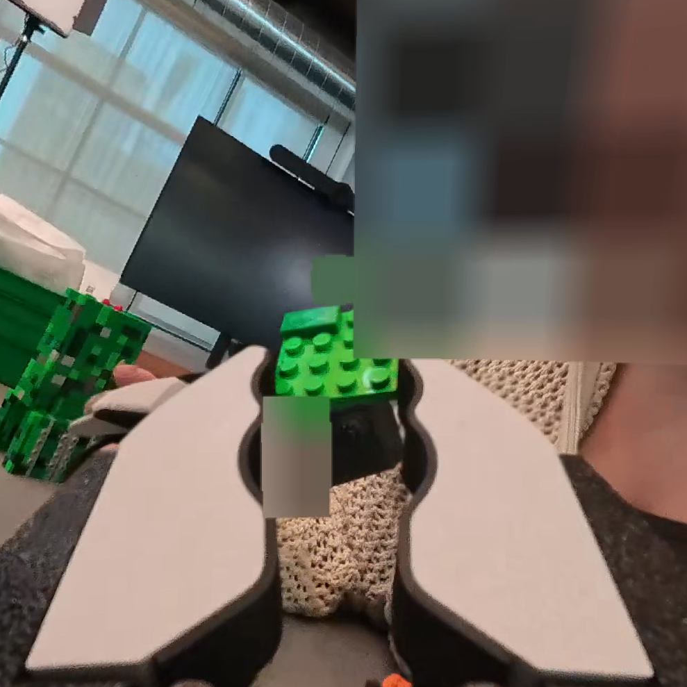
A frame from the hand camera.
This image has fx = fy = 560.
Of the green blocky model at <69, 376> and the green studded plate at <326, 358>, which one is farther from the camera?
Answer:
green blocky model
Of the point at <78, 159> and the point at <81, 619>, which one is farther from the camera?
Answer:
point at <78, 159>
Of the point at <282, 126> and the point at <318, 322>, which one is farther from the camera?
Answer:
point at <282, 126>
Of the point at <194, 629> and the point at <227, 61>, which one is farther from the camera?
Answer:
point at <227, 61>
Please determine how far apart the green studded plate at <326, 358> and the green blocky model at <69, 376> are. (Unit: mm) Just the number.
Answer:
367
